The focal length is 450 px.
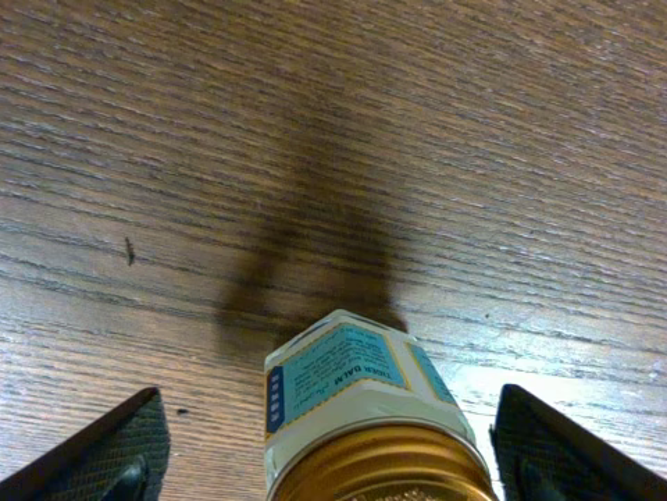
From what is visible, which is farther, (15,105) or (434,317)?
(434,317)

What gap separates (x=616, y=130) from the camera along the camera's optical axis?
0.11m

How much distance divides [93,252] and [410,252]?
75 millimetres

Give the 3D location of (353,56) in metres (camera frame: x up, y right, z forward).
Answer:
(0.042, 0.004, 0.098)

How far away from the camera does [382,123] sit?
0.10 metres

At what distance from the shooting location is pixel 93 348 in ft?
0.36

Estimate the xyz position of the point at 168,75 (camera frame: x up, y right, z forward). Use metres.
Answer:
(0.037, -0.035, 0.095)

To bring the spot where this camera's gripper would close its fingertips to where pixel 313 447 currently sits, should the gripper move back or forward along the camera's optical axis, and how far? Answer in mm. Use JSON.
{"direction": "back", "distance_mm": 18}

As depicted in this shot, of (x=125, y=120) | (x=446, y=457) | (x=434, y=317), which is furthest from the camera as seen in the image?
(x=434, y=317)

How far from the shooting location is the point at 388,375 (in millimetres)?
91

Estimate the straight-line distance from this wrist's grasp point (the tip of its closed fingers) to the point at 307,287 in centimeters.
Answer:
3.1

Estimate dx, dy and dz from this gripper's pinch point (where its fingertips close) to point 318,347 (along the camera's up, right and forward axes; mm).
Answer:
(12, -3, 7)

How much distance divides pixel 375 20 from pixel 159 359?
0.10m

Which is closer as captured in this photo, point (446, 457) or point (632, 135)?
point (446, 457)

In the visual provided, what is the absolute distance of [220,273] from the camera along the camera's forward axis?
0.11 metres

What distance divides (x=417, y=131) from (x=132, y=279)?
0.08 m

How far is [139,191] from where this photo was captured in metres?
0.10

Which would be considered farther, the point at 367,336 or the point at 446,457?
the point at 367,336

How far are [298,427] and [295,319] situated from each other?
0.118 feet

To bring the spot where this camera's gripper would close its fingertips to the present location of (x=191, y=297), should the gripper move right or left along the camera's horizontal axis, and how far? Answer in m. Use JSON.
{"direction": "left", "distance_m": 0.034}

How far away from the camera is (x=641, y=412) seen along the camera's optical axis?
141 mm

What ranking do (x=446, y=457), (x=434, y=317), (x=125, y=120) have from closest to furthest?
(x=446, y=457), (x=125, y=120), (x=434, y=317)

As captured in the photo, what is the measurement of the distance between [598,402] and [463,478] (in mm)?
86

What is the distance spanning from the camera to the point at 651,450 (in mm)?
146

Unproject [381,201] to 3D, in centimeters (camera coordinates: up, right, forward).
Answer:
(1.2, 1.2, 10.9)

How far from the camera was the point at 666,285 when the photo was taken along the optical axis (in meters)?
0.13
